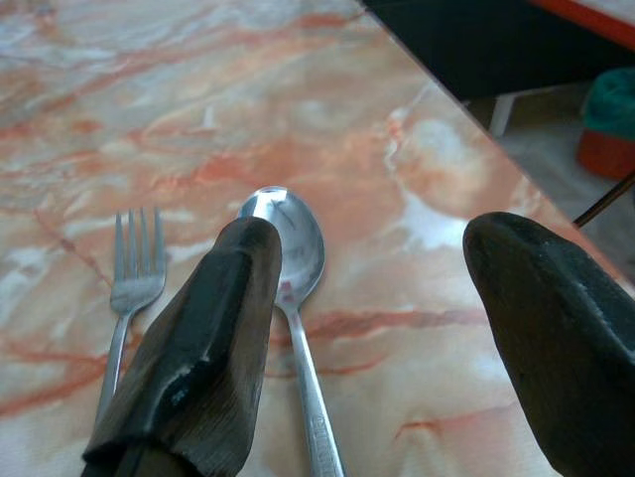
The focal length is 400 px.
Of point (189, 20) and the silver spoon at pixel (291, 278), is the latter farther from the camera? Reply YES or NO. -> NO
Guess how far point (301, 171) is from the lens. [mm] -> Point (301, 171) sits about 227 mm away.
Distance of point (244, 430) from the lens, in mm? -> Roughly 67 mm.
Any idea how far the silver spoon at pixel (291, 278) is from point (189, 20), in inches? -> 16.0 in
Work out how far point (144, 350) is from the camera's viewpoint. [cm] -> Roughly 6.1 cm.
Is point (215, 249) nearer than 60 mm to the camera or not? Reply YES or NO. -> NO
